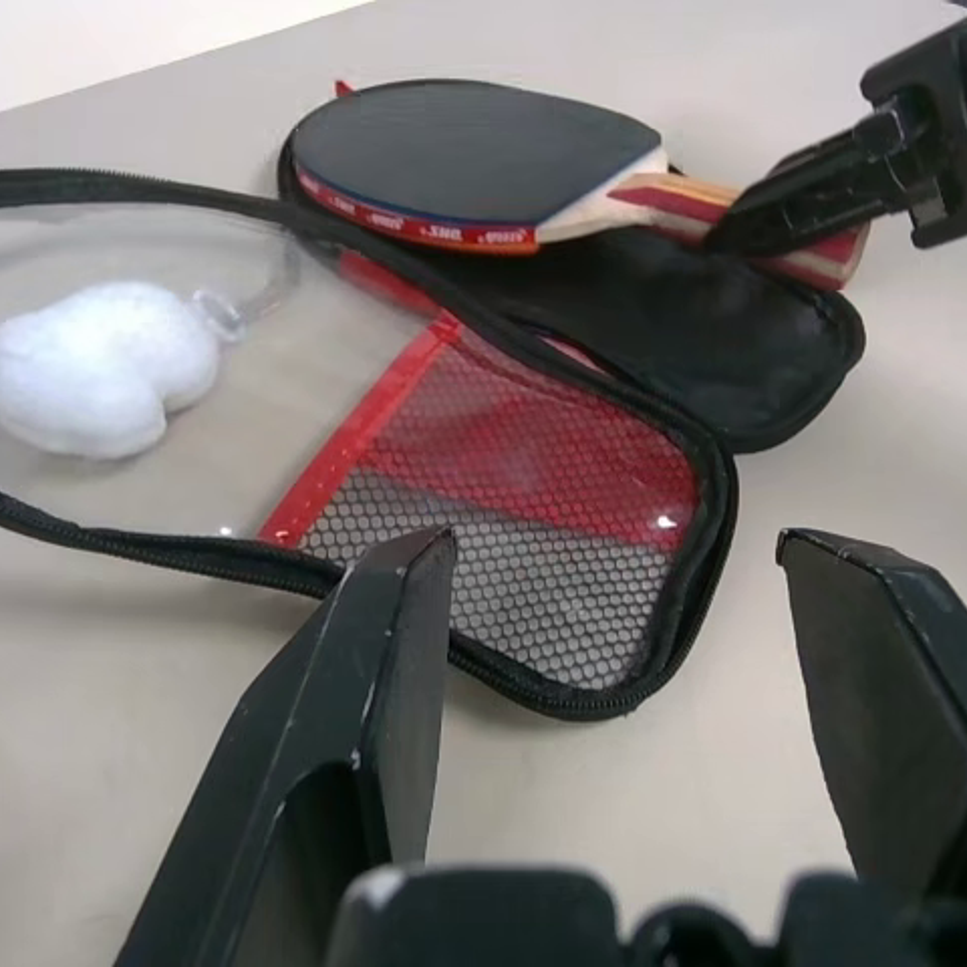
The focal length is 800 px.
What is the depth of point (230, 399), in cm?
24.9
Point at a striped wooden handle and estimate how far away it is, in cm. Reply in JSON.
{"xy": [685, 206], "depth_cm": 30.5}
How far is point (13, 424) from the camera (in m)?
0.207
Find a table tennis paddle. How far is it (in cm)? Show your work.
Location: (524, 186)
Edges: (290, 139), (729, 204)
Span in pixels = √((729 - 290)² + (204 - 139)²) = 444 px
Real span ≈ 17.7 cm
Depth = focal length × real span / span in pixels = 800 × 17.7 / 444 = 31.9 cm
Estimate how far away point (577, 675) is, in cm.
19.2
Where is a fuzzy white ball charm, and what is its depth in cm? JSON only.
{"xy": [85, 373], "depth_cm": 20.5}
